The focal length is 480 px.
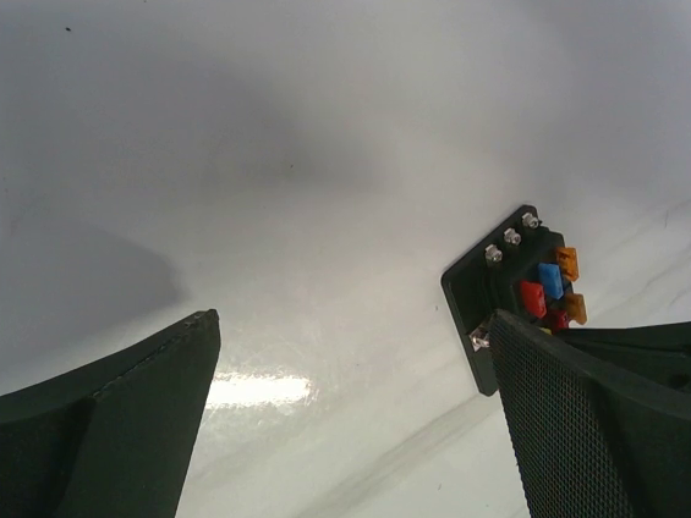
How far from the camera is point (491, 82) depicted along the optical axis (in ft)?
0.720

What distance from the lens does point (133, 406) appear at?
0.297ft

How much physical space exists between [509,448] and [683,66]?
0.281 metres

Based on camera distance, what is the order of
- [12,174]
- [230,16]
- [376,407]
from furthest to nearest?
[376,407] → [230,16] → [12,174]

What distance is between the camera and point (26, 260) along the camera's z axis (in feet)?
0.440

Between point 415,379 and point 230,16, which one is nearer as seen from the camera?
point 230,16

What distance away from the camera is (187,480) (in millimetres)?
175

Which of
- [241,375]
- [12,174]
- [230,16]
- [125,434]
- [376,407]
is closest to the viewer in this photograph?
[125,434]

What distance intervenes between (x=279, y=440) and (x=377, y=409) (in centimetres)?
5.0

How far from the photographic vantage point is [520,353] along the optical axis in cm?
11.8

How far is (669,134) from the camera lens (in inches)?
12.91

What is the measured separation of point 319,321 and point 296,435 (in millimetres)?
50

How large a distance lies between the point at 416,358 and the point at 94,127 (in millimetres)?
165

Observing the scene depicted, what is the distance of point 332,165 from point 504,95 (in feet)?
0.333

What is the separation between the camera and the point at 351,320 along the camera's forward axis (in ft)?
0.665

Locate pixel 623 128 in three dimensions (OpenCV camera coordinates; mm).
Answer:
(173, -81, 292)

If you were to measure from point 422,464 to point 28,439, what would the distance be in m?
0.222

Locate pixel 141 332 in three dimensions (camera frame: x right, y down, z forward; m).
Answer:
(-0.066, 0.024, 0.155)

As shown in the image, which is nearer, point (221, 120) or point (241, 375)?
point (221, 120)

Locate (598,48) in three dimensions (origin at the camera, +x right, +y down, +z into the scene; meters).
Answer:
(0.140, -0.117, 0.260)

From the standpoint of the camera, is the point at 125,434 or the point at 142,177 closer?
the point at 125,434

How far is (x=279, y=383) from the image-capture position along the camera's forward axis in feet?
0.621

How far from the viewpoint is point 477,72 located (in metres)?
0.213
